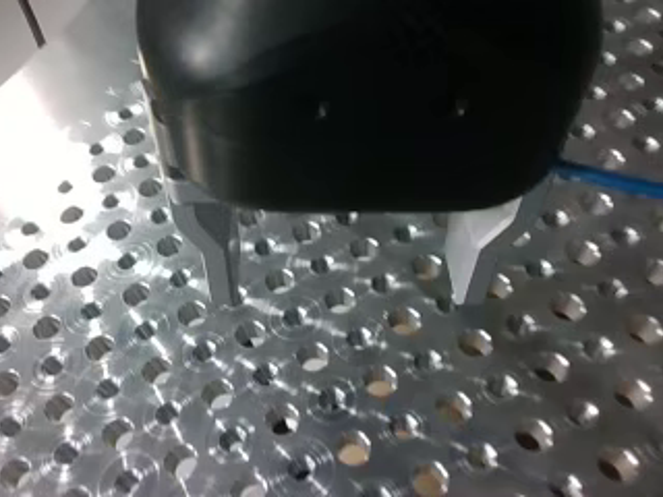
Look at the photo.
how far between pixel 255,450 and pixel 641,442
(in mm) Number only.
96

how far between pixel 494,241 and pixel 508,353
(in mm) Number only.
43

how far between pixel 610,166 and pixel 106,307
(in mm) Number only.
167

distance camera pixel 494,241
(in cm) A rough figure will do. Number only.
15

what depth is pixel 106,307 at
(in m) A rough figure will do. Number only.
0.19

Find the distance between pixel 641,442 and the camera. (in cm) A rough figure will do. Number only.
16

